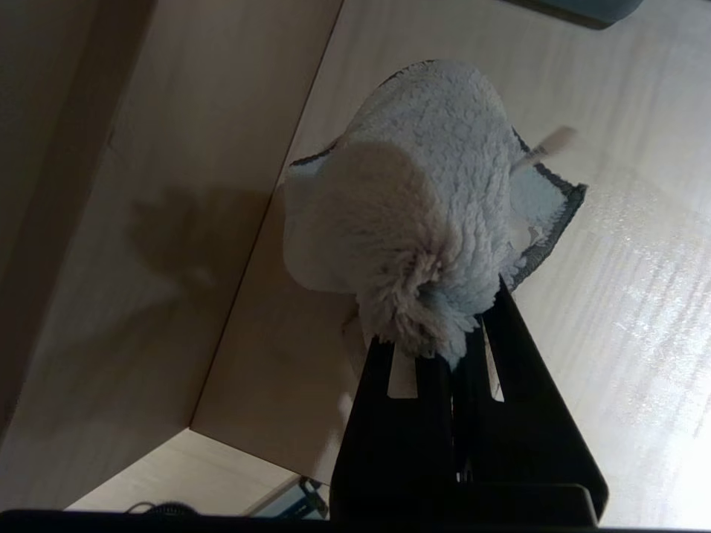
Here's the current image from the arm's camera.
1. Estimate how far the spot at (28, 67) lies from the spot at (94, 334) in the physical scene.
They're about 91 mm apart.
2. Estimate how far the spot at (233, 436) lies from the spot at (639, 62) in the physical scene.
They're about 332 mm apart.
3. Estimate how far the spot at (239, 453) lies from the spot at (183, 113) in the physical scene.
They're about 220 mm apart.
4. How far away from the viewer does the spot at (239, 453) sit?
The depth is 316 mm.
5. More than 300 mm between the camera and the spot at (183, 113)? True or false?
false
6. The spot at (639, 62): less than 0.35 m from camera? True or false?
true
